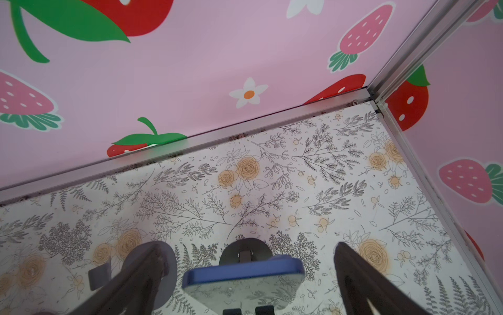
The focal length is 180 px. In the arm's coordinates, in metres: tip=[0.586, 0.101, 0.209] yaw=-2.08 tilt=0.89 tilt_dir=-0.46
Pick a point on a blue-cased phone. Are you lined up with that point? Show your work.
Blue-cased phone: at (241, 272)
Going straight down, the gripper lands at: (253, 243)
Offset right in the picture ≈ -0.002 m
Offset up in the picture ≈ -0.008 m
Picture right, in the arm's axes = (cos(yaw), sin(yaw)) = (cos(-2.08), sin(-2.08)) = (-0.487, -0.873)
Picture up, in the arm's axes = (-sin(yaw), cos(yaw)) = (0.873, -0.487)
Move = offset right · picture right + offset up · picture up = -0.002 · (-0.487, -0.873) + (-0.008) · (0.873, -0.487) = (-0.006, 0.006) m
Target = tip + move = (0.586, 0.101) + (-0.006, 0.006) = (0.580, 0.107) m
Length of the move = √((-0.006)² + 0.006²) = 0.008 m
Lined up (within 0.02 m)? 0.008 < 0.02, so yes
